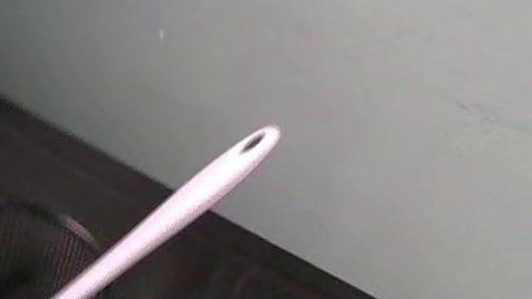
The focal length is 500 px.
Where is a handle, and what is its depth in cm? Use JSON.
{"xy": [208, 187], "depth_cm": 19.0}
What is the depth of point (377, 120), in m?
0.711
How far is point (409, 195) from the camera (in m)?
0.736
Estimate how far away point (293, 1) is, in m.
0.687
